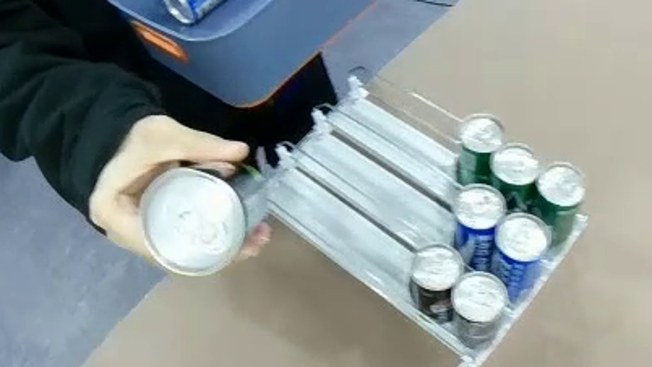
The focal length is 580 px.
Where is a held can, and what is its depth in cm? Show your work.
Pixel: (193, 218)
Opposite edges: (202, 171), (202, 275)
Size in pixels = 275 - 171 = 104 px
Actual size ≈ 5.2 cm
Depth = focal length · actual size / size in pixels = 580 · 5.2 / 104 = 29.0 cm
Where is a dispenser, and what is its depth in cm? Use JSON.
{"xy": [359, 177], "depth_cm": 77.0}
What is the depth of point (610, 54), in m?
0.782
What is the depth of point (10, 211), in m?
2.055
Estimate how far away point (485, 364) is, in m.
0.649
